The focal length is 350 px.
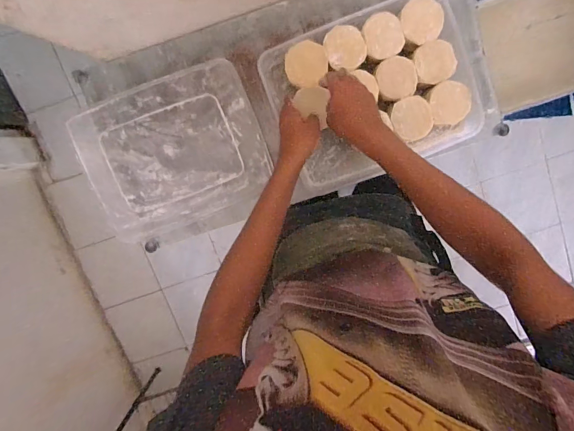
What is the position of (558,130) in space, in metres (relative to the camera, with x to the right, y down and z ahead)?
(1.092, -0.343, 1.303)

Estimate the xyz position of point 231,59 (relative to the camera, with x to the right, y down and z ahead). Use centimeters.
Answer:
(-10.7, -31.0, 68.3)

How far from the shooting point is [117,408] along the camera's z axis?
60.39 inches

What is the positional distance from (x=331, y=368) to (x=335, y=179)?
18.56 inches

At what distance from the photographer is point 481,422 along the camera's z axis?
0.23 metres

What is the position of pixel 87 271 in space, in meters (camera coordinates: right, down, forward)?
(-0.870, 0.238, 1.617)

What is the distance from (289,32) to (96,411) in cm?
152.3

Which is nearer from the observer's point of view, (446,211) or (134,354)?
(446,211)

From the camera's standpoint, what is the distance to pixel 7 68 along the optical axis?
1485 millimetres

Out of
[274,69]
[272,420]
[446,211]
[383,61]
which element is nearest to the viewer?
[272,420]

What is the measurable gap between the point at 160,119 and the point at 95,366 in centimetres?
122.0

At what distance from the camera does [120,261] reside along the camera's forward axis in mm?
1637

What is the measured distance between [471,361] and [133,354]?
5.567ft

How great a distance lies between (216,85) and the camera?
692 millimetres

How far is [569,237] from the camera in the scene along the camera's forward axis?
1.49 m

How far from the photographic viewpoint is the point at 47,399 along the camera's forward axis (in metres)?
1.26

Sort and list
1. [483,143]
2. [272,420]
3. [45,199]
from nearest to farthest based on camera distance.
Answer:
[272,420], [483,143], [45,199]

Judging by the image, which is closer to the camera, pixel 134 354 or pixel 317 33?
pixel 317 33

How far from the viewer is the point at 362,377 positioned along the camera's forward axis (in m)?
0.28

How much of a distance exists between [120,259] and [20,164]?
21.06 inches

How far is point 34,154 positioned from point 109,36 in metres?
1.19

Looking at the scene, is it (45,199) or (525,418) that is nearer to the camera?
(525,418)

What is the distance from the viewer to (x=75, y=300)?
1511 mm
